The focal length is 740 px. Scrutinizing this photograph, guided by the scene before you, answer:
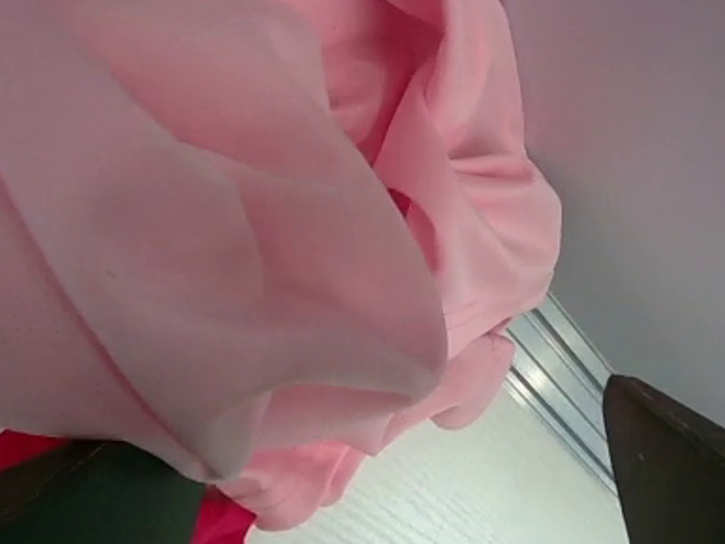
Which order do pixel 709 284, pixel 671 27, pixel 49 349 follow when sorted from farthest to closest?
pixel 709 284, pixel 671 27, pixel 49 349

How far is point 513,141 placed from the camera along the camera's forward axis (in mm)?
250

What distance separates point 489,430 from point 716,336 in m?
0.10

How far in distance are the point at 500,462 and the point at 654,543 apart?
0.693 ft

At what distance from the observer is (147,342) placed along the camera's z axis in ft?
0.35

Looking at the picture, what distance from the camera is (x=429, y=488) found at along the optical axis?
307 mm

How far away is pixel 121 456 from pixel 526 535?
0.904ft

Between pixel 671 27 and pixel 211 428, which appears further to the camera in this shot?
pixel 671 27

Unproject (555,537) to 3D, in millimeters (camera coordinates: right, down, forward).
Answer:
(94, 130, 347)

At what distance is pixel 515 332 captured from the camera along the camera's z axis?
1.037ft

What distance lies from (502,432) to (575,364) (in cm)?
5.0

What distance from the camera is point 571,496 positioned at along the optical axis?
0.35 metres

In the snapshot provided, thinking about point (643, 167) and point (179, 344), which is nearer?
point (179, 344)

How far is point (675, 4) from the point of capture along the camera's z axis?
0.18 metres

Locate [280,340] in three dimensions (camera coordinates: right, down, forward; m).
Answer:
(-0.013, 0.011, 0.120)

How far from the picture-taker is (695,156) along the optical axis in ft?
0.70

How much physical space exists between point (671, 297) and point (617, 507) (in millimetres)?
136

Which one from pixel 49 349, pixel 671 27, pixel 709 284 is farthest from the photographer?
pixel 709 284

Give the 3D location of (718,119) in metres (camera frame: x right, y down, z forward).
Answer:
(0.097, -0.042, 0.196)

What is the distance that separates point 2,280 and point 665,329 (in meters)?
0.27

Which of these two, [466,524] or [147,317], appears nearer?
[147,317]

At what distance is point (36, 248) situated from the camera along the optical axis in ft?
0.35

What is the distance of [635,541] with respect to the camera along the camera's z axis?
0.13 m
